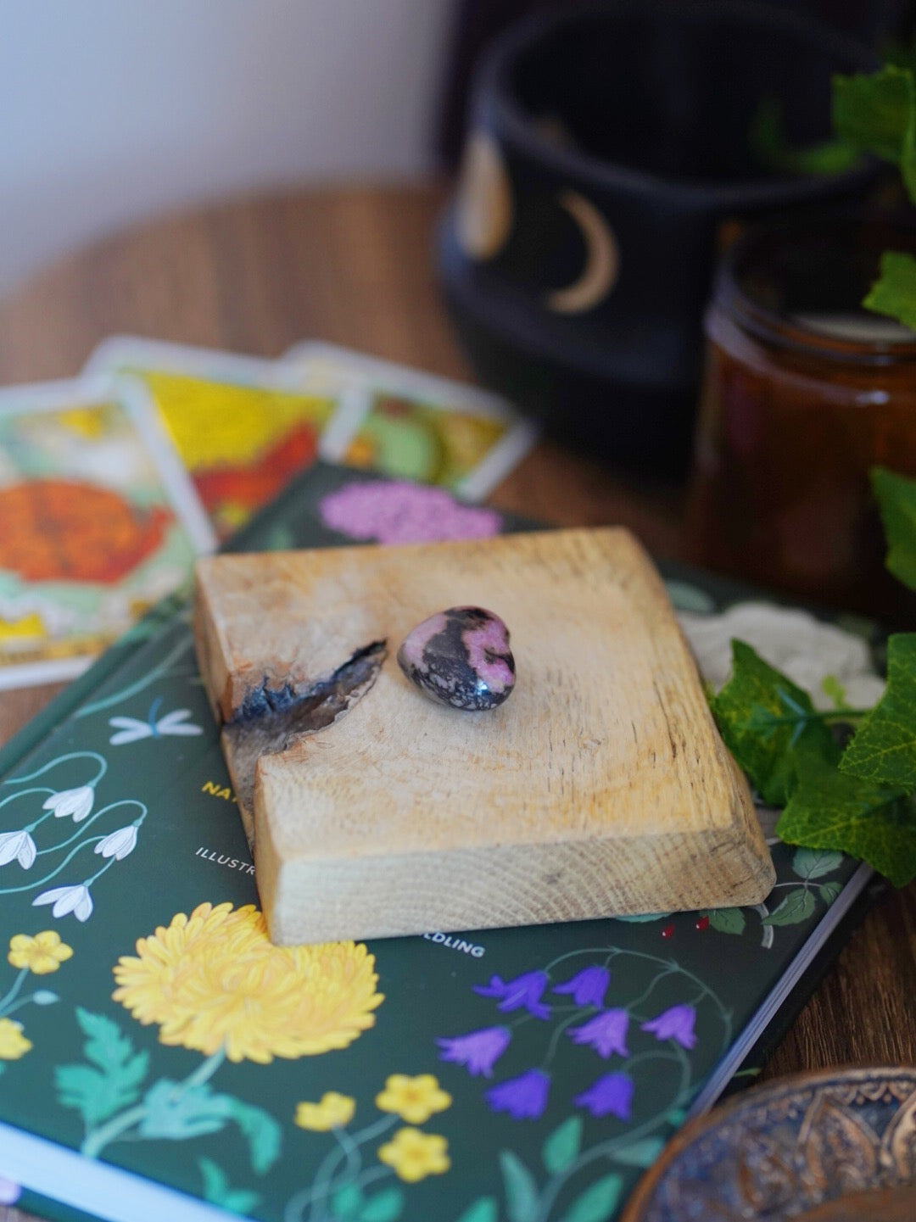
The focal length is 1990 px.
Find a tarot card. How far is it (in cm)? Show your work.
Location: (414, 421)
Opposite edges: (284, 359), (516, 462)
Apparent size = √((516 - 284)² + (462 - 359)²) = 254 px
Actual size ≈ 7.3 cm
Depth = focal length × actual size / apparent size = 1990 × 7.3 / 254 = 57.2 cm
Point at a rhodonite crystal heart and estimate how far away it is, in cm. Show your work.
Location: (460, 659)
Opposite edges: (404, 640), (514, 676)
Apparent size = √((514 - 404)² + (676 - 640)²) = 116 px
Actual size ≈ 2.3 cm
Depth = focal length × actual size / apparent size = 1990 × 2.3 / 116 = 39.5 cm
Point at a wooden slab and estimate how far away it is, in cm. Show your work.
Location: (468, 778)
Opposite edges: (209, 686), (752, 808)
Apparent size = √((752 - 209)² + (808 - 686)²) = 557 px
Actual size ≈ 11.0 cm
Depth = focal length × actual size / apparent size = 1990 × 11.0 / 557 = 39.3 cm
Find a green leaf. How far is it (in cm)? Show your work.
Location: (767, 723)
Opposite edges: (734, 640), (788, 795)
Apparent size = √((788 - 734)² + (795 - 640)²) = 164 px
Actual size ≈ 3.4 cm
Depth = focal length × actual size / apparent size = 1990 × 3.4 / 164 = 41.3 cm
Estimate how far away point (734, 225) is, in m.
0.492
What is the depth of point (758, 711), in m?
0.413
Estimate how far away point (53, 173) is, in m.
0.753
